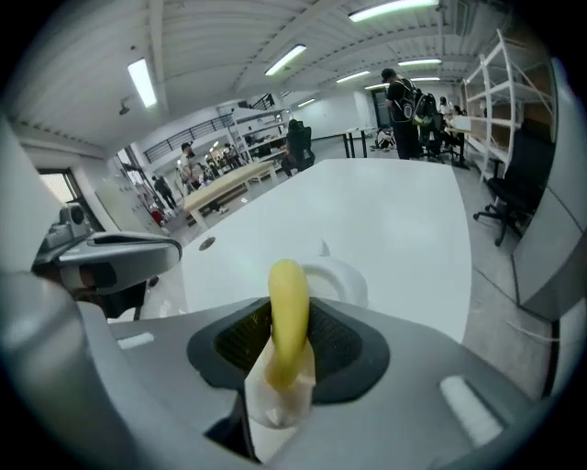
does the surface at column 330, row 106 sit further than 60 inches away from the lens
yes

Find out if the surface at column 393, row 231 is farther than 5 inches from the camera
yes

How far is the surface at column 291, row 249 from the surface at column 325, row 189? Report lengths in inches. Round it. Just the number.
9

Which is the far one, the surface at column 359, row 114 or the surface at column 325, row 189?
surface at column 359, row 114

